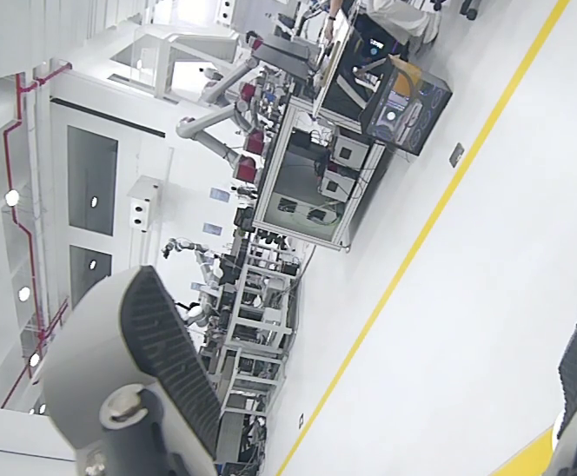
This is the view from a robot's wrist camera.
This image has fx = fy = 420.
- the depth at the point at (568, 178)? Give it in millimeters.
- 1335 millimeters.
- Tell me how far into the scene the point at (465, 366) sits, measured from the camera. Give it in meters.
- 1.614 meters.
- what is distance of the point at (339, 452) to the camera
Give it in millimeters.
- 2689 millimeters.
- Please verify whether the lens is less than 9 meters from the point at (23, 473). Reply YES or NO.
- YES.
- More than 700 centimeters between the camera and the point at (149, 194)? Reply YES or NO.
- YES.
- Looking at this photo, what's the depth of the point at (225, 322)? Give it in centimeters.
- 560.1 centimeters.
